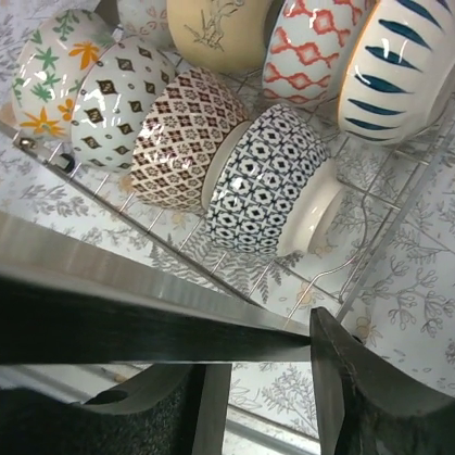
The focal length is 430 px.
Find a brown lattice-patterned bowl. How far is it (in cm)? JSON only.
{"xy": [185, 135], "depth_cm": 27.8}
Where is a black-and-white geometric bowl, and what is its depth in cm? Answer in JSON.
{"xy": [265, 175], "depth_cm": 25.2}
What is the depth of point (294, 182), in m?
0.257
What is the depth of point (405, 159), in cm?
36.6
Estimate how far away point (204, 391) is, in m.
0.092
